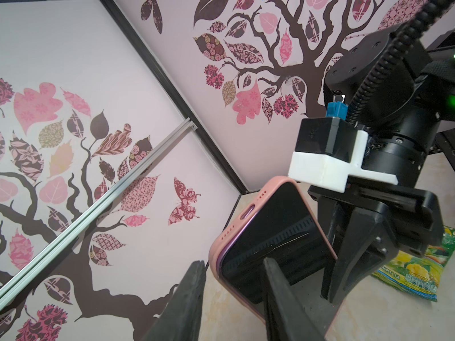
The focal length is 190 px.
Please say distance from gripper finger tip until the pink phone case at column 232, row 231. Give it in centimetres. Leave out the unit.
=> 2
